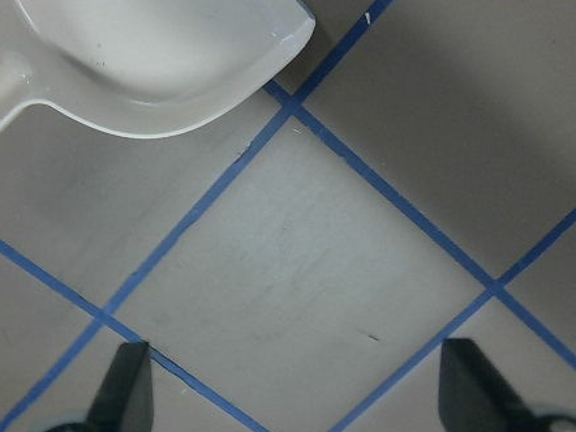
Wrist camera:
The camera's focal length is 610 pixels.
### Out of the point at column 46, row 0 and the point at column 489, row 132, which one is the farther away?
The point at column 489, row 132, by depth.

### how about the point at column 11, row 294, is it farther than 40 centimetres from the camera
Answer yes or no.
Yes

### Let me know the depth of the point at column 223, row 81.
Around 44.7 centimetres.

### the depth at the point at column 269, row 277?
It's 51.1 centimetres away.

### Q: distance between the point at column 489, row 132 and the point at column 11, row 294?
About 40.9 centimetres.

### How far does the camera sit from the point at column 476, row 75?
It's about 46.6 centimetres away.

